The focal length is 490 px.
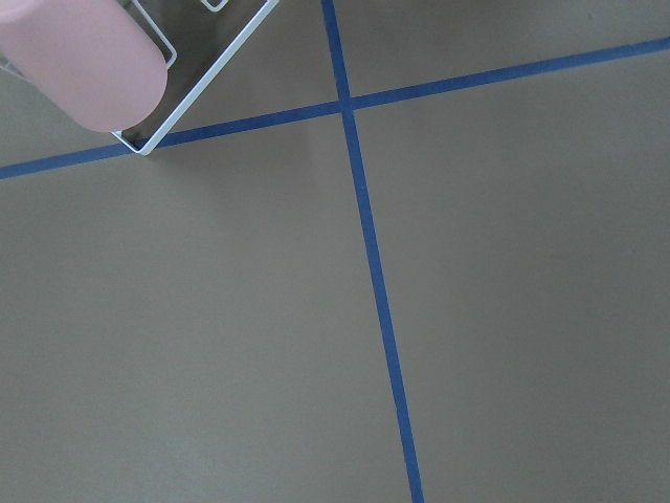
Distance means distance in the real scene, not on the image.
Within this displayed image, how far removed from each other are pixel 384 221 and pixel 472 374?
14.5cm

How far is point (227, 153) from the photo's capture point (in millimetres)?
399

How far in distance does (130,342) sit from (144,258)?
0.071 meters

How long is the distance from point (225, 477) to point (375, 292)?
20.0 centimetres

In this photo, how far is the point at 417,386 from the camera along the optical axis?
0.402m

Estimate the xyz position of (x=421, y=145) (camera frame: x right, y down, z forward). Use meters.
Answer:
(0.069, -0.088, 0.394)

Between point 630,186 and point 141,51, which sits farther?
point 630,186

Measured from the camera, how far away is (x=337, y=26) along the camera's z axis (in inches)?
15.45

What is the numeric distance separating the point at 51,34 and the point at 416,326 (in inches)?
12.31

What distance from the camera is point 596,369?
0.397 m

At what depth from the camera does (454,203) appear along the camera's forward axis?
1.297 feet

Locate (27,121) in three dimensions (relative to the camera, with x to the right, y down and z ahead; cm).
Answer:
(-25.5, -11.1, 40.2)

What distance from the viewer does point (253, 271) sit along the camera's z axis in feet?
1.318

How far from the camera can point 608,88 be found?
0.388m

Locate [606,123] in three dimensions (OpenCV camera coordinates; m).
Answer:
(0.217, -0.105, 0.390)

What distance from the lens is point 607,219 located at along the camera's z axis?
39.2 cm

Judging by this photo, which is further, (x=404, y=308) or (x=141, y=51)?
(x=404, y=308)

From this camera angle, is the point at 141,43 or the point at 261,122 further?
the point at 261,122

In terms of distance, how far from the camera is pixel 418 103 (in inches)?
15.48

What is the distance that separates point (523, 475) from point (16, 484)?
43.0 cm

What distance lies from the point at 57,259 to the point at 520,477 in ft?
1.396
